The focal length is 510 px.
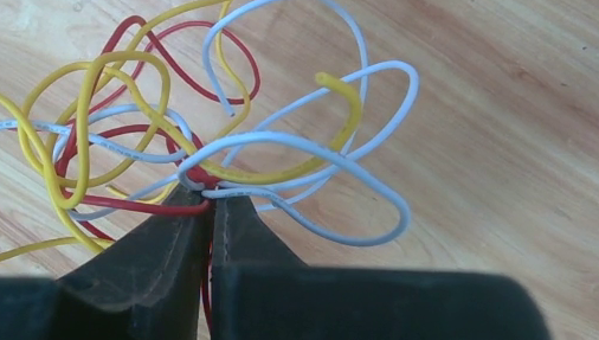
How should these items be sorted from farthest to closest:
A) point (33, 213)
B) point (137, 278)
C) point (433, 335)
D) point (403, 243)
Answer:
point (33, 213) > point (403, 243) > point (137, 278) > point (433, 335)

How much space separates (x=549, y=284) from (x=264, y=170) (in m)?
0.119

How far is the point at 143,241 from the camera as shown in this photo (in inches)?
3.68

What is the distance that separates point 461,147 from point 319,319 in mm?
182

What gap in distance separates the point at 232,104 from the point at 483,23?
10.0 cm

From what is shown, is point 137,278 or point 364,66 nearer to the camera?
point 137,278

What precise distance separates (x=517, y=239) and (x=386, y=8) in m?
0.102

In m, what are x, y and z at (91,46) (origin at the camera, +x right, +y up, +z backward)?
(-0.092, 0.055, -0.212)

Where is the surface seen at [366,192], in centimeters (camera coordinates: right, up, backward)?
(2.6, -0.9, -21.5)

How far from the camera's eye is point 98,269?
0.259 feet

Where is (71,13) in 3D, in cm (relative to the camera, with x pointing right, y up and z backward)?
(-10.1, 6.9, -20.9)

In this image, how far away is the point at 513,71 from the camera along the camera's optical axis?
0.636 ft

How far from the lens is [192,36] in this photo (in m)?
0.205

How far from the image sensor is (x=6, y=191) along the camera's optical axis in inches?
9.45

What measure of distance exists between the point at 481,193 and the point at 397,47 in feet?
0.213

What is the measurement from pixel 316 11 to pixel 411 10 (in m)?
0.035

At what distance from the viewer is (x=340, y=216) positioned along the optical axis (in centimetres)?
21.9

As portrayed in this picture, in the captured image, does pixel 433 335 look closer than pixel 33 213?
Yes

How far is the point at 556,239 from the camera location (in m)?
0.210

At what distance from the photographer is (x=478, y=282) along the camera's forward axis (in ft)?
0.120

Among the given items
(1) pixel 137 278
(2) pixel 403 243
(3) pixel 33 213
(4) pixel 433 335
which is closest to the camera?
(4) pixel 433 335

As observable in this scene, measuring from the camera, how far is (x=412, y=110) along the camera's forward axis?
203mm

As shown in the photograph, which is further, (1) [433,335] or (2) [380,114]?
(2) [380,114]
